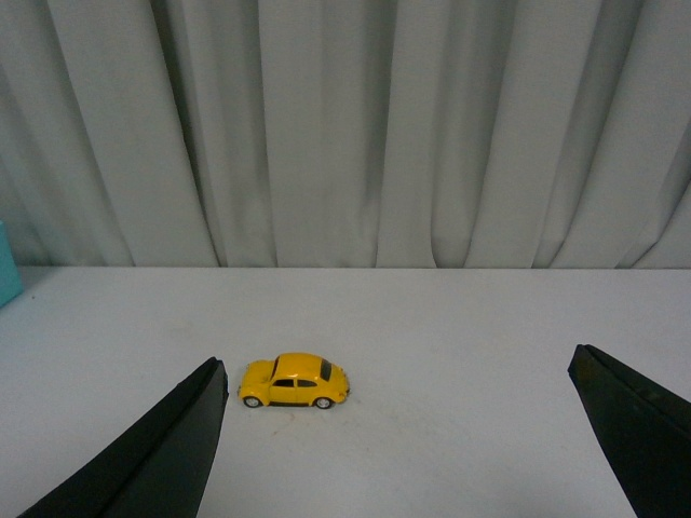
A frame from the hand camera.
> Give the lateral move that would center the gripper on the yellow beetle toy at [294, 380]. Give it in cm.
left by 5 centimetres
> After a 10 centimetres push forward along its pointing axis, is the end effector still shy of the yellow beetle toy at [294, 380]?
yes
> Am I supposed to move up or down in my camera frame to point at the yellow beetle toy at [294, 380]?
down
